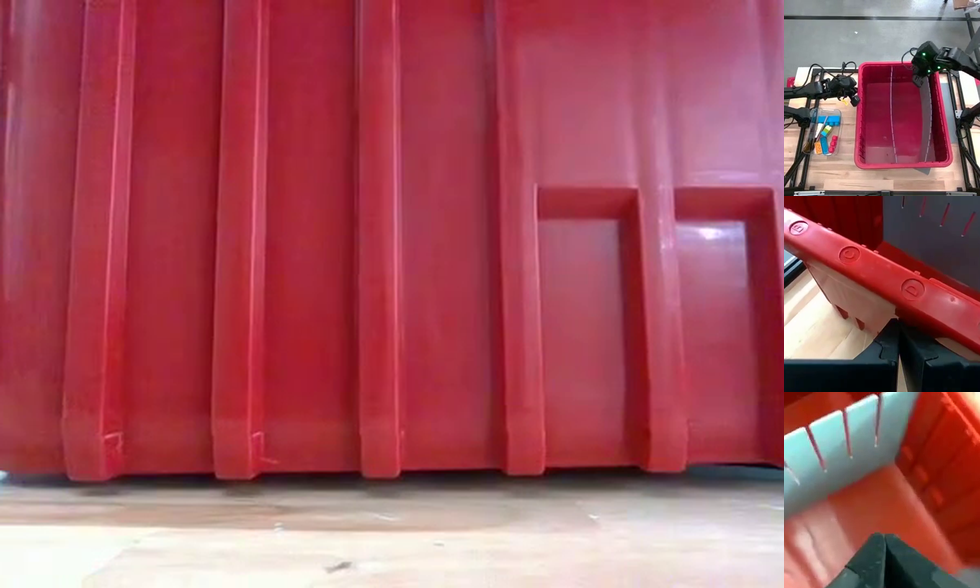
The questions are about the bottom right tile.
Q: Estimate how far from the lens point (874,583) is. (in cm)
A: 6.5 centimetres
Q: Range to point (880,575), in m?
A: 0.069 metres
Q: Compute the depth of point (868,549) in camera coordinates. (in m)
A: 0.088 metres
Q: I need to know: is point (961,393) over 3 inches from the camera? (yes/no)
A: yes
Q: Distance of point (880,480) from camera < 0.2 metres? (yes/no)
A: no
